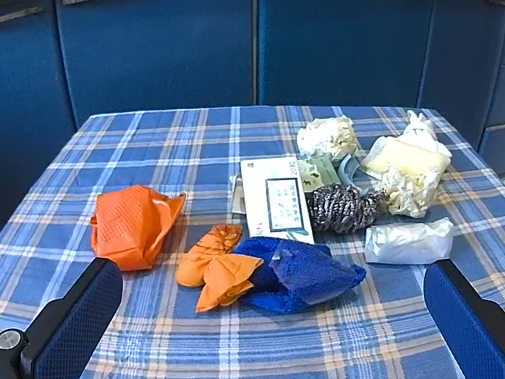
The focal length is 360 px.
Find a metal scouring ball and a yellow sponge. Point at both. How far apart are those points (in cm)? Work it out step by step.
Metal scouring ball: at (343, 207), depth ≈ 29.1 cm
Yellow sponge: at (407, 158), depth ≈ 37.3 cm
Gap in the image plane ≈ 9.6 cm
Depth gap = 37.3 - 29.1 = 8.2 cm
Total distance = sqrt(gap in the image plane^2 + depth gap^2) = sqrt(9.6^2 + 8.2^2) = 12.6 cm
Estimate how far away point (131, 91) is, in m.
0.65
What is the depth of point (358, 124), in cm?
50.3
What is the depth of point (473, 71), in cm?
97.4
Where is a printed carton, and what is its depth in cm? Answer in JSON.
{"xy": [276, 202], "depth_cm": 29.3}
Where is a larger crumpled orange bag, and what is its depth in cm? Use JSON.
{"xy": [133, 225], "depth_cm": 27.0}
